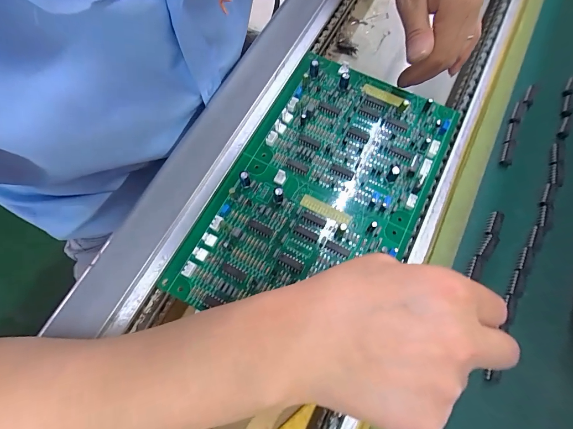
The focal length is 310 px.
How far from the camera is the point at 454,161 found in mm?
250

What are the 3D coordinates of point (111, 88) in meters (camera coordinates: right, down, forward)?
(-0.108, -0.078, 0.191)

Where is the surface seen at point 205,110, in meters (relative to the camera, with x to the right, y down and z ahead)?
(-0.068, -0.088, 0.261)

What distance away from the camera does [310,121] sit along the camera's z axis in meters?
0.267

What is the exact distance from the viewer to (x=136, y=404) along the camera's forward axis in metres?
0.126

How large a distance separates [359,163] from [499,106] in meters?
0.132

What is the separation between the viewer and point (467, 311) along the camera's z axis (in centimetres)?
13.5

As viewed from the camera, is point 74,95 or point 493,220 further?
point 493,220

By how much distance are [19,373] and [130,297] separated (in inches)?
3.10

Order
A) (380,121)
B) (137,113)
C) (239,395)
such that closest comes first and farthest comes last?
1. (239,395)
2. (137,113)
3. (380,121)

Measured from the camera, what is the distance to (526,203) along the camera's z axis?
0.234 m

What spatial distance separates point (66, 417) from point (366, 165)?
238 mm

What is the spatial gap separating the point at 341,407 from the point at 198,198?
6.60 inches

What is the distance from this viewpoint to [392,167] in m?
0.251

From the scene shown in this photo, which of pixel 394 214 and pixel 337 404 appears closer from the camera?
pixel 337 404

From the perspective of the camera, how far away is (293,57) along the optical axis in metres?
0.282

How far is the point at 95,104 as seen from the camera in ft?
0.608

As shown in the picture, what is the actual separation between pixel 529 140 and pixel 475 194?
0.298 ft

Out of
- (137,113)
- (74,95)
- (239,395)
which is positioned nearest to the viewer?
(239,395)

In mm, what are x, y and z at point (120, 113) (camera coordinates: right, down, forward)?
(-108, -66, 202)

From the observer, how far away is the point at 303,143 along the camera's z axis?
261mm

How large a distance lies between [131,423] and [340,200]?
7.32 inches

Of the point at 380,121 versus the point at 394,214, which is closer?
the point at 394,214
